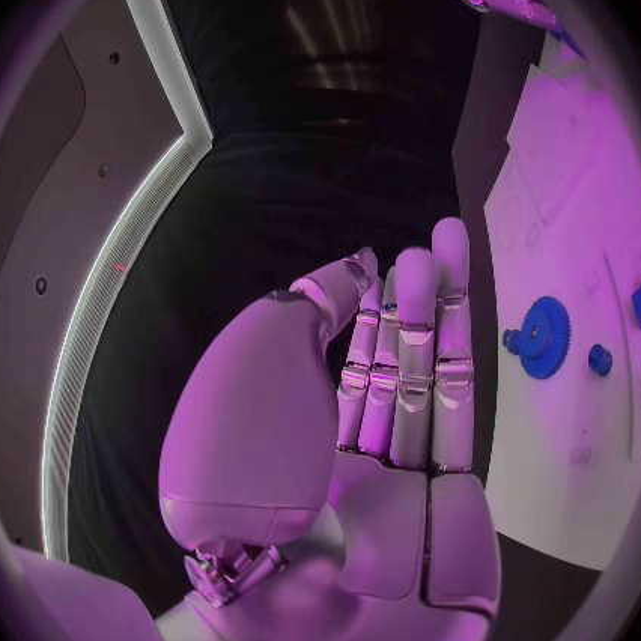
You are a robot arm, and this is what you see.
Question: Measure the point at (408, 202) to the point at (235, 151), straight line.
(A) 118.2 centimetres
(B) 259.9 centimetres
(C) 53.7 centimetres
Answer: (A) 118.2 centimetres

Question: what is distance of the point at (235, 151) to the camera
(A) 117.1 centimetres
(B) 69.4 centimetres
(C) 41.1 centimetres
(D) 24.4 centimetres
Answer: (A) 117.1 centimetres

Question: Is the point at (408, 202) nearer the camera than the point at (482, 292), or is it the reverse?
(A) the point at (482, 292)
(B) the point at (408, 202)
Answer: (A) the point at (482, 292)

Question: Depth of the point at (385, 247) from the viewer?
(A) 120.2 centimetres
(B) 70.3 centimetres
Answer: (B) 70.3 centimetres

Question: Work out how far the point at (385, 247) is from the point at (193, 133).
(A) 160.0 centimetres
(B) 248.4 centimetres
(C) 66.4 centimetres
(D) 103.1 centimetres
Answer: (A) 160.0 centimetres

